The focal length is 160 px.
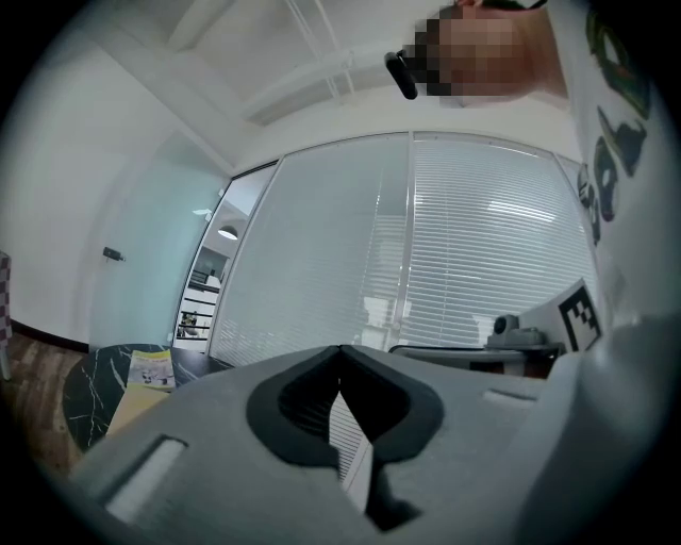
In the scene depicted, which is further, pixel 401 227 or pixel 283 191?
pixel 283 191

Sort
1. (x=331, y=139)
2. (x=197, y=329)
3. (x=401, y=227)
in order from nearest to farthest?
(x=401, y=227) → (x=331, y=139) → (x=197, y=329)

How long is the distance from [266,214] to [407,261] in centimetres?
99.7

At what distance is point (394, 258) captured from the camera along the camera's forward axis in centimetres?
67.4

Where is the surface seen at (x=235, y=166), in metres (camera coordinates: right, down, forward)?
(-1.399, -1.384, 1.695)

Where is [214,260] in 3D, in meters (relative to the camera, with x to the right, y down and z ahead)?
(-2.566, -0.207, 2.772)

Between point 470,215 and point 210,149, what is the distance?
8.239ft

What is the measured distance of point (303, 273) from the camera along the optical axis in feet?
2.646

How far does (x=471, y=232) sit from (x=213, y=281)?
12.375ft

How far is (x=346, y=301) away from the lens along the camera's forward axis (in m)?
0.687

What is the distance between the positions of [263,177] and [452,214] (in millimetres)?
1821

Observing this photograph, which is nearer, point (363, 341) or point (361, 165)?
point (363, 341)

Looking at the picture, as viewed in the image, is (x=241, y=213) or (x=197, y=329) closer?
(x=197, y=329)

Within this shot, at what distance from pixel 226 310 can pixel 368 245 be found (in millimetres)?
997

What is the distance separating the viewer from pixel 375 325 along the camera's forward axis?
24.27 inches

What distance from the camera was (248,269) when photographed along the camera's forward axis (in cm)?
96.2

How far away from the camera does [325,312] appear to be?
0.703 meters

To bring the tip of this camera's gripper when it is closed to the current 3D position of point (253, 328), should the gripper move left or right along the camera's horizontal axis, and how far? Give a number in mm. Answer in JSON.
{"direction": "left", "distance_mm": 496}

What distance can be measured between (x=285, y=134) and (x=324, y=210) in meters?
1.453

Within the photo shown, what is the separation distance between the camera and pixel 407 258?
657 mm

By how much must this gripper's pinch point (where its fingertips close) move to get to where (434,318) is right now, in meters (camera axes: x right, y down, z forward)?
(0.348, 0.131, 0.439)

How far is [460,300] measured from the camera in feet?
1.750

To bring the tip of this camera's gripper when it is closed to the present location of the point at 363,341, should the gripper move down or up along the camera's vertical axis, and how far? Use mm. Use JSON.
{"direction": "down", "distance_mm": 230}

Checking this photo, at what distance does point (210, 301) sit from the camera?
6.176 feet

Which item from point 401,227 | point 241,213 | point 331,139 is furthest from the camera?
point 241,213

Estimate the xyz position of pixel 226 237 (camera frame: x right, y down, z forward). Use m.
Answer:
(-2.585, -0.734, 3.141)

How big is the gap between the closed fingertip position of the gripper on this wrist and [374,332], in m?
0.549
